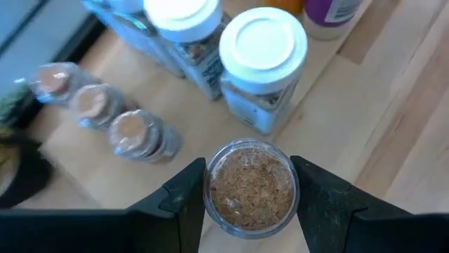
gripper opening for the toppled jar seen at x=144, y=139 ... 0.04 m.
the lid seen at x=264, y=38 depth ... 0.12 m.
